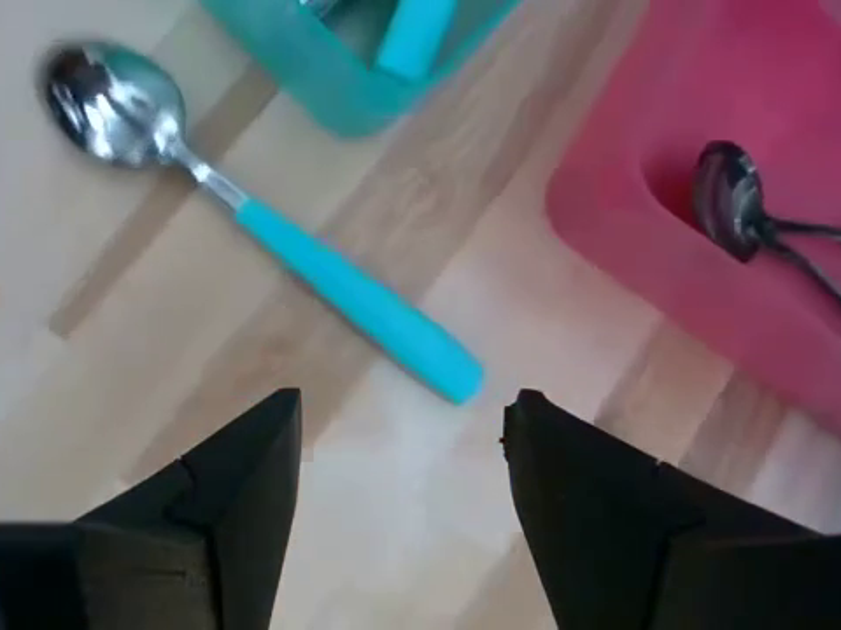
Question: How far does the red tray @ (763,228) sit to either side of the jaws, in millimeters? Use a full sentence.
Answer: Centering the tool tip on the red tray @ (763,228) calls for a sideways translation of 164 millimeters to the right.

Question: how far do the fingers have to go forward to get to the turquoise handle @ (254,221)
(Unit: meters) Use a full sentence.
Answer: Along the tool axis, the turquoise handle @ (254,221) sits beyond the tool tip by 0.105 meters.

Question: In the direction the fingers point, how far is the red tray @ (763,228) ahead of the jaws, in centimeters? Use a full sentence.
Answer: The forward distance from the fingertips along the gripper's pointing direction to the red tray @ (763,228) is 13.9 centimeters.

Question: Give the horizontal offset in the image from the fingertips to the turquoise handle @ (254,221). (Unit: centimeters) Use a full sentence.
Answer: With respect to the gripper tips, the lateral displacement of the turquoise handle @ (254,221) is 4.3 centimeters to the left.

